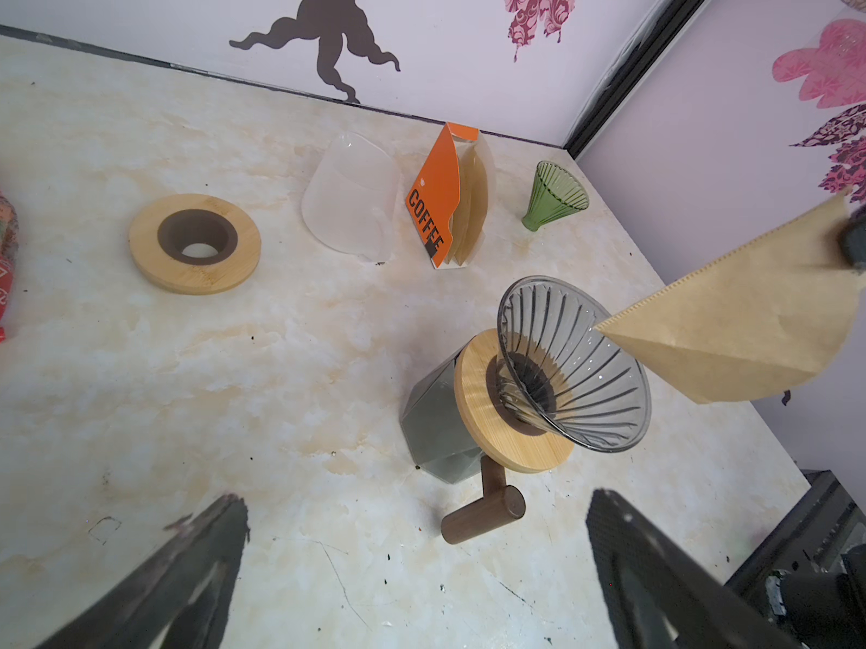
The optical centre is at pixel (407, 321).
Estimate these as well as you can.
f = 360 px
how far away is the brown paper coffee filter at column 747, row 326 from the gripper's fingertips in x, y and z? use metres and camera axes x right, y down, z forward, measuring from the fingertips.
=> 0.152, -0.044, 0.072
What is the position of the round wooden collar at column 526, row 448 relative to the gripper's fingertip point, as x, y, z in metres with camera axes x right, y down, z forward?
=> 0.074, 0.034, 0.145
